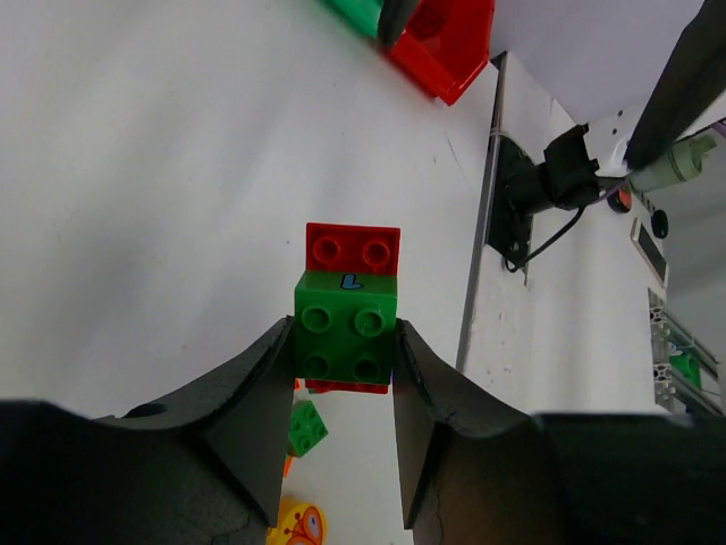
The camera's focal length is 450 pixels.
> So how far away from us is point (421,324) in this picture, in inches? Just the number.
18.8
> So how far away from us is point (425,185) in this picture, in inches? Just the number.
21.2
> So how far away from us is point (677,334) in this picture, in inches? Just the number.
35.1
> So how far away from us is point (81,82) in this picture, in inches? Just the number.
12.7
> So how far away from us is point (520,525) in this picture, in inches? Just the number.
1.5
> So how far away from us is point (376,232) in this picture, in inches? Just the number.
5.8
> Depth to point (182,348), please. Answer in inches. Just the number.
12.7
> need distance point (677,334) to point (81,82)
Answer in inches. Just the number.
41.6
